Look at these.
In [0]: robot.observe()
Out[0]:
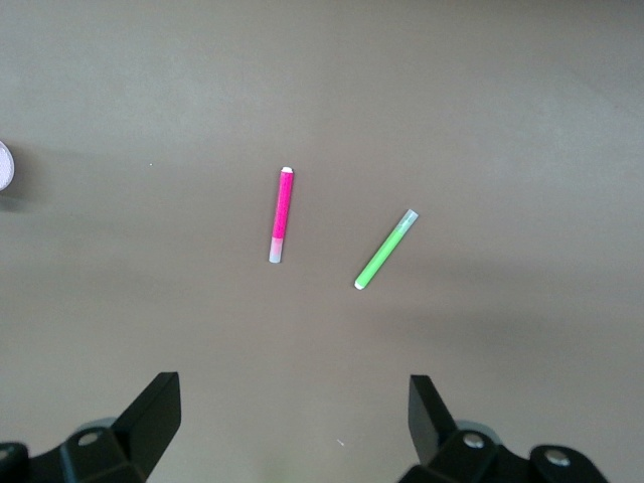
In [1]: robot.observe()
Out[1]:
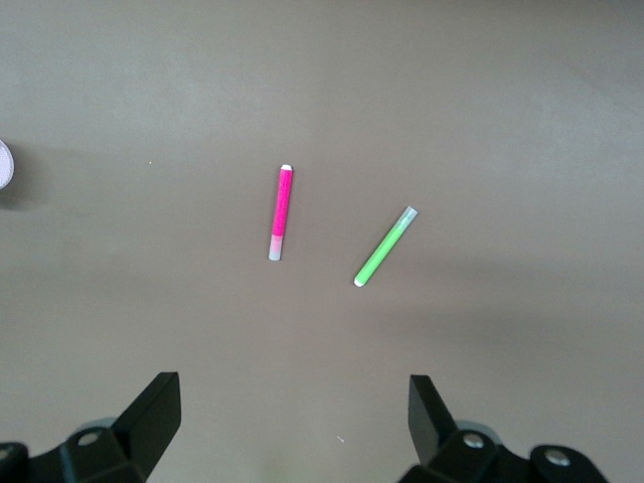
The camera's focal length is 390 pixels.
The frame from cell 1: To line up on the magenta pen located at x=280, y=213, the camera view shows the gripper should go up.
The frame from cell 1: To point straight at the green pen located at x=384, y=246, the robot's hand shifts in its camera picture up.
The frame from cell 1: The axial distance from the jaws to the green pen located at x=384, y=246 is 38.3 centimetres.
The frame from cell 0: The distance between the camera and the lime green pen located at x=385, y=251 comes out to 54.3 centimetres.
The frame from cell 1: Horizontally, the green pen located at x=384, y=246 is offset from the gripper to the right.
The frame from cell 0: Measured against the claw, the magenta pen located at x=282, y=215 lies left.
